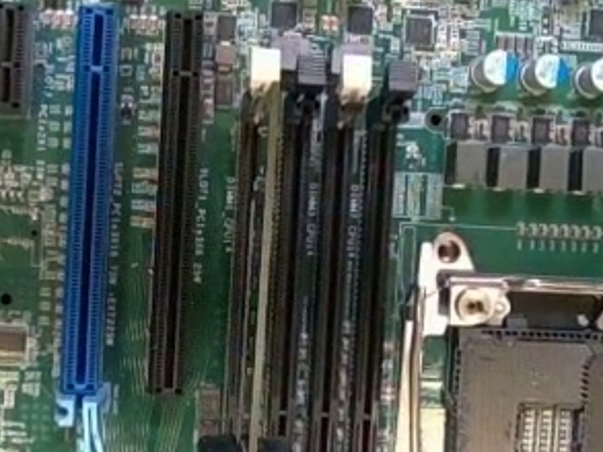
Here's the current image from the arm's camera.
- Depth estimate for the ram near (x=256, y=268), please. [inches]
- 7.7 inches
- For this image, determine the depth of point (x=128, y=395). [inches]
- 7.5 inches
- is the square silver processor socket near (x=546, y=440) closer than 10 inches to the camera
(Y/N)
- Y
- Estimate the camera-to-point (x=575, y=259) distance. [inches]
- 8.3 inches
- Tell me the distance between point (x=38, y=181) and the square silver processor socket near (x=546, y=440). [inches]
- 5.5 inches
